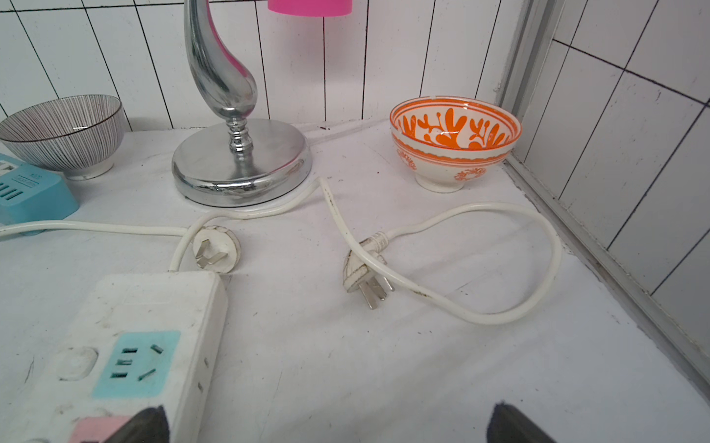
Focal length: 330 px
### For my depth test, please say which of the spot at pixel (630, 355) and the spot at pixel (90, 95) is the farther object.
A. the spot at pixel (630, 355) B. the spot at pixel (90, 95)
B. the spot at pixel (90, 95)

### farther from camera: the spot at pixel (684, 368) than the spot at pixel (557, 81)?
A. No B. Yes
A. No

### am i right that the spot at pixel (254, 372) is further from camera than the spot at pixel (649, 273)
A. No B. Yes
A. No

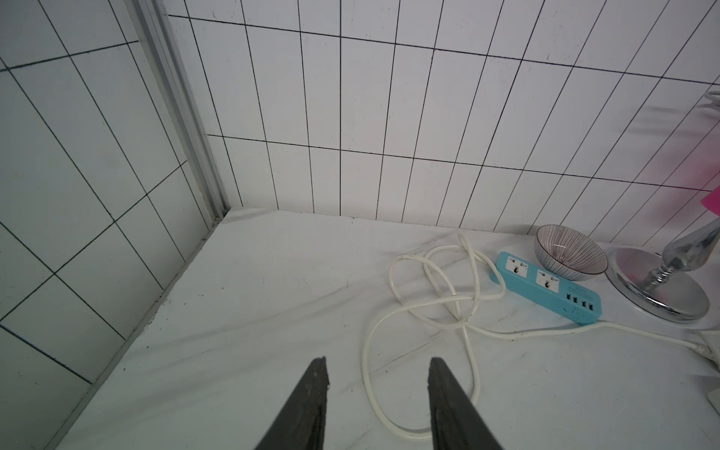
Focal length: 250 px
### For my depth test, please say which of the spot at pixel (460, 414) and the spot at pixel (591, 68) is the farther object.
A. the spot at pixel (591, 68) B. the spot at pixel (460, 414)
A. the spot at pixel (591, 68)

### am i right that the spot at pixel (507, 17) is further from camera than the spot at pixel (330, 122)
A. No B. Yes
A. No

